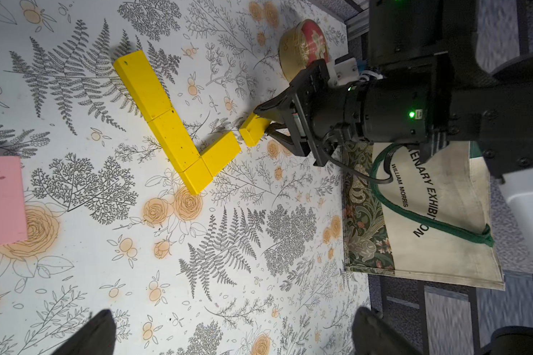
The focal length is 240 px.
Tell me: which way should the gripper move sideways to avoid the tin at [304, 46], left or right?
left

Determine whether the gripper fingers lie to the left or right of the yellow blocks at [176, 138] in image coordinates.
right

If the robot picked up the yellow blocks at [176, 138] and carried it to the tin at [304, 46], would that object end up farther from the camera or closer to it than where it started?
farther

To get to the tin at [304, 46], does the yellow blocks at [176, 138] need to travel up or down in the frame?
up

